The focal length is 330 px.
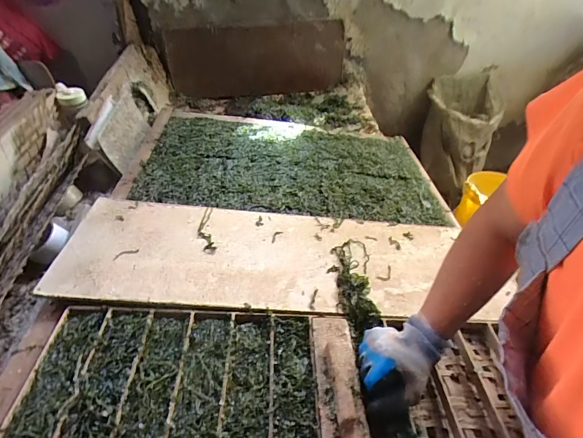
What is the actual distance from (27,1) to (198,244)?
44.45 inches

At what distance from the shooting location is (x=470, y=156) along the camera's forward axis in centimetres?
159.2

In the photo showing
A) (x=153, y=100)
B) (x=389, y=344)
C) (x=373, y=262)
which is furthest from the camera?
(x=153, y=100)

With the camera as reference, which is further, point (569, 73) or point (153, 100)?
point (569, 73)

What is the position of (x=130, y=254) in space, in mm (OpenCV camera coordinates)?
(-271, 60, 560)

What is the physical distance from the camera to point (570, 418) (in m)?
0.216

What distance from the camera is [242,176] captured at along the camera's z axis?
794 millimetres

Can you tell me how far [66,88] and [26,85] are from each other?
0.591m

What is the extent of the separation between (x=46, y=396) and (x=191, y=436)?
0.183 m

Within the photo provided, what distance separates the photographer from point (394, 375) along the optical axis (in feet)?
1.359

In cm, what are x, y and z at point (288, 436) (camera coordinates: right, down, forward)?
(-0.4, 25.9, 39.6)

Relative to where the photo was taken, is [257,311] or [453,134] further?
[453,134]

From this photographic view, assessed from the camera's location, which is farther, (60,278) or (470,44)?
(470,44)

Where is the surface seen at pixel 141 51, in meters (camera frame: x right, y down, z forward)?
(-0.572, -0.638, 1.269)

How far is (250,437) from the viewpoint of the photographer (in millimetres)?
392

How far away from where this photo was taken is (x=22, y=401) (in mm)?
394

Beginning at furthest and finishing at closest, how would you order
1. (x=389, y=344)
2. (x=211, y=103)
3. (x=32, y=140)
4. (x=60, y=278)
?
1. (x=211, y=103)
2. (x=32, y=140)
3. (x=60, y=278)
4. (x=389, y=344)

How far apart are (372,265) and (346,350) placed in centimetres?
19.2

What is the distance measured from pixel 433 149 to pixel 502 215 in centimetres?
144.7

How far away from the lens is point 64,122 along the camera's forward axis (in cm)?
86.6

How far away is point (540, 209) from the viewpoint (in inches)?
11.46

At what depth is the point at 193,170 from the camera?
77.8 centimetres

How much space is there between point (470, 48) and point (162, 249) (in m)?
1.692
